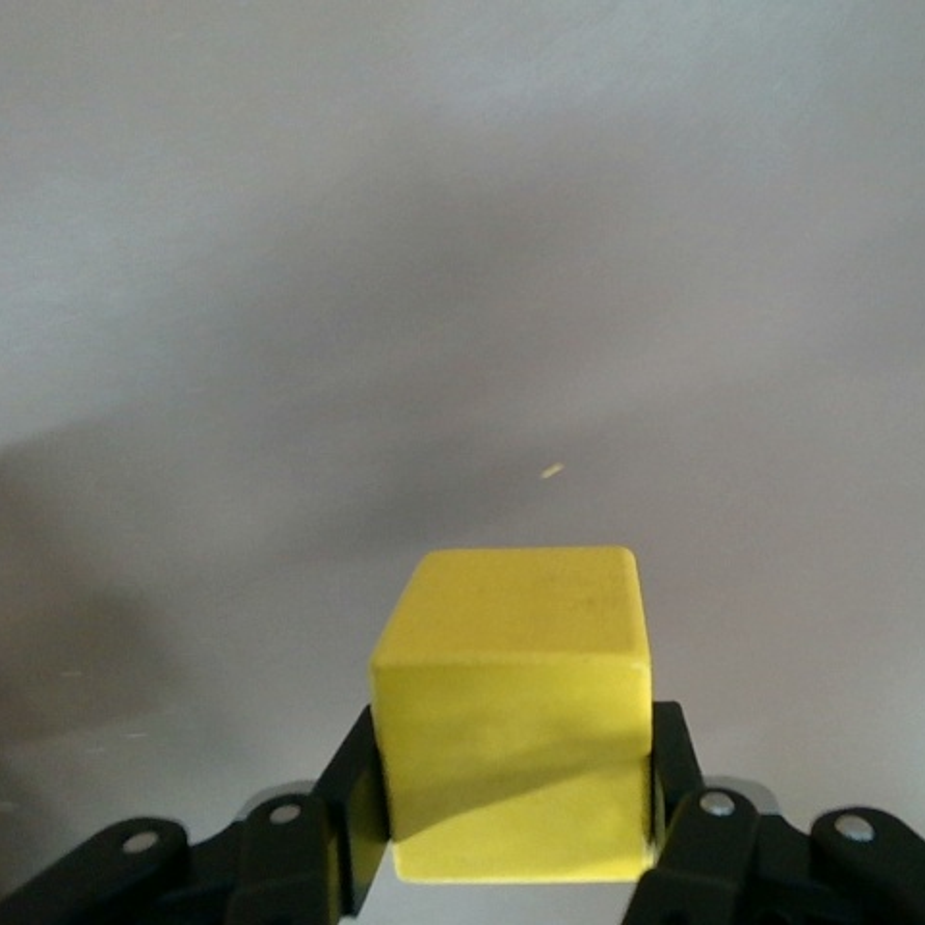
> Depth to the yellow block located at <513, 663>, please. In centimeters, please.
12.6 centimeters
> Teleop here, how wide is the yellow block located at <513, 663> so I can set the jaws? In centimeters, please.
4.8 centimeters
